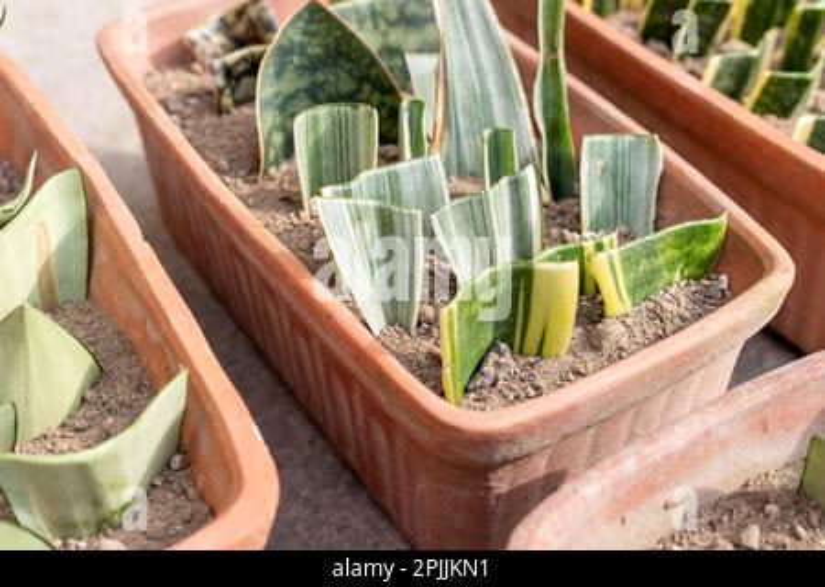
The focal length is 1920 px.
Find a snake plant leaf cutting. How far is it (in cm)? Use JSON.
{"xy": [508, 318], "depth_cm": 85.3}
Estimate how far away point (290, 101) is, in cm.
99.1
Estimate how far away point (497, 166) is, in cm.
92.7
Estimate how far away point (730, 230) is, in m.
0.897
